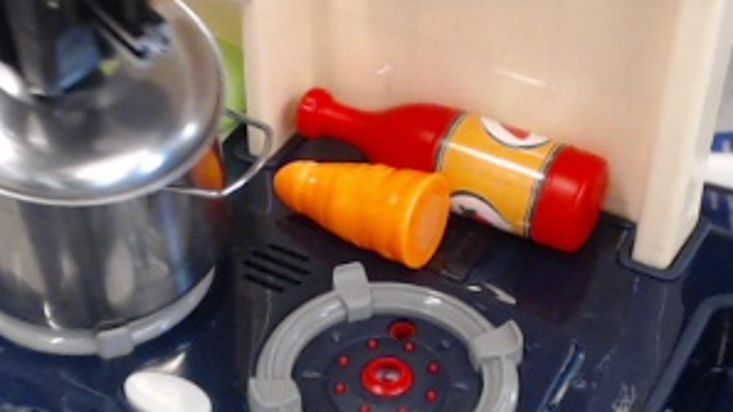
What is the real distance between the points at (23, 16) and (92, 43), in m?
0.028
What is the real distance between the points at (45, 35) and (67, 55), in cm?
1.3
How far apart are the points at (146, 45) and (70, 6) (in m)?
0.024
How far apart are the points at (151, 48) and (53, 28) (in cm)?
2.7
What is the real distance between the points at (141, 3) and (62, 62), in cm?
4.2
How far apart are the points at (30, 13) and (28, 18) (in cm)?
0.4
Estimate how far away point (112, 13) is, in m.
0.365
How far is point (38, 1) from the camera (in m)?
0.369
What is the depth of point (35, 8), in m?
0.373
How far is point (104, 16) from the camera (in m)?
0.369
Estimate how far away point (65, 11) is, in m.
0.375
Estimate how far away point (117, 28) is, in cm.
36.8
